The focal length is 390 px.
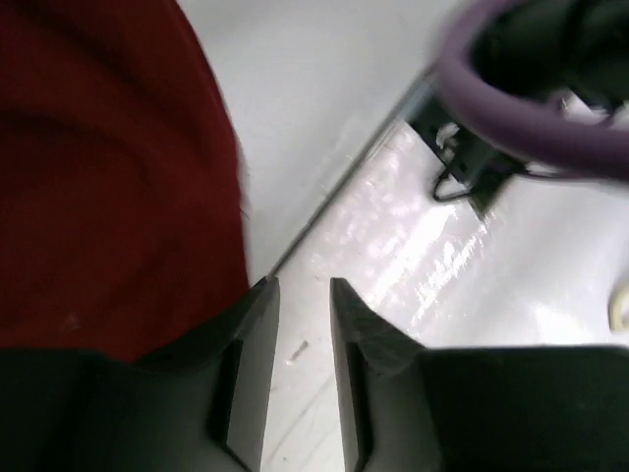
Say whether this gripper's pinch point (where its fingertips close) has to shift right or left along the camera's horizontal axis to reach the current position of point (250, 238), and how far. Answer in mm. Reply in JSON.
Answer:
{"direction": "left", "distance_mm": 37}

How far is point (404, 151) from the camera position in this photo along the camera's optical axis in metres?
0.277

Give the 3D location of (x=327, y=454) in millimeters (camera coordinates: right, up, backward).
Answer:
(9, -174, -312)

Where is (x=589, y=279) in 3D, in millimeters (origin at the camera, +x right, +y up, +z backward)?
(293, -41, -410)

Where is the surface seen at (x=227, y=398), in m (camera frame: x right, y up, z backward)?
(-0.017, -0.029, -0.071)

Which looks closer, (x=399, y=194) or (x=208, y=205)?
(x=208, y=205)

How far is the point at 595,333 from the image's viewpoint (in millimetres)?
440

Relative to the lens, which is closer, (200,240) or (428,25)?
(200,240)

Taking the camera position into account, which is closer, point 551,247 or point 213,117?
point 213,117

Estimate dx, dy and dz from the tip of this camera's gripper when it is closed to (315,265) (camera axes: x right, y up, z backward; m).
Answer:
(0.005, 0.000, -0.117)

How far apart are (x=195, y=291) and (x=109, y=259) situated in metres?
0.048

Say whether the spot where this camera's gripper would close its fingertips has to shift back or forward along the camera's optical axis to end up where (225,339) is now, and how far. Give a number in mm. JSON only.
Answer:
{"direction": "back", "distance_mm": 64}

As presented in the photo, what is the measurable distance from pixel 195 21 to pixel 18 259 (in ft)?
0.485

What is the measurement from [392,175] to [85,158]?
7.49 inches

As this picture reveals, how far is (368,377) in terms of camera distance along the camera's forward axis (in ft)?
0.141

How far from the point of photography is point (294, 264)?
260mm

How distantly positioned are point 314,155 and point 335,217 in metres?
0.045

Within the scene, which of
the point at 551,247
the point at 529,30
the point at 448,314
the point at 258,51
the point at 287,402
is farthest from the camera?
the point at 551,247

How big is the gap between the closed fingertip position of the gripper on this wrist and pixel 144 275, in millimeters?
103

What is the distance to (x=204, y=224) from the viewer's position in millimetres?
217

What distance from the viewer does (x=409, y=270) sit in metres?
0.302

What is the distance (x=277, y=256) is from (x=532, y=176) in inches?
9.21

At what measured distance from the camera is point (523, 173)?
326 mm

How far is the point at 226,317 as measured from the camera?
0.102 metres

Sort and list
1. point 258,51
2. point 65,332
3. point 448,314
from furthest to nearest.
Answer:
1. point 448,314
2. point 258,51
3. point 65,332

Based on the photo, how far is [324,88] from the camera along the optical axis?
24.1 cm

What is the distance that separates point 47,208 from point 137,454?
0.174 m
